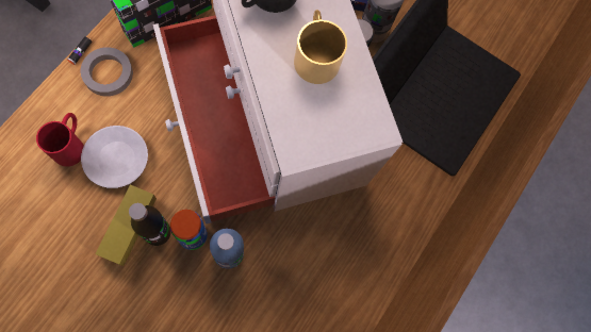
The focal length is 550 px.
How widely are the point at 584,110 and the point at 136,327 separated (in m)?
2.107

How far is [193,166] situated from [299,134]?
0.955 ft

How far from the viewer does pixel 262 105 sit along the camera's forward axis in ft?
3.240

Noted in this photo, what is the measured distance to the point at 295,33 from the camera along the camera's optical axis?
103.3cm

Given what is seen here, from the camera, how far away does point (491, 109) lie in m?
1.346

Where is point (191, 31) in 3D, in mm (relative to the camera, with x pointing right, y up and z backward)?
(-247, 318, -1298)

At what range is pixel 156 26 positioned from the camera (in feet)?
4.069

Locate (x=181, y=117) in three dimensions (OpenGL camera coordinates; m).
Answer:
(-0.246, 0.105, -1.185)

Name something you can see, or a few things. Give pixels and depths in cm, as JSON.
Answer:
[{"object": "laptop", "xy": [440, 81], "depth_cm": 135.5}, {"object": "mug", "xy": [319, 49], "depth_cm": 102.4}]

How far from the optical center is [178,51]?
1320 mm

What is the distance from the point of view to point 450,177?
130.1cm

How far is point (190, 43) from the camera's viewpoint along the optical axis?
1329mm

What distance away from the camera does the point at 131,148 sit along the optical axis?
1251mm
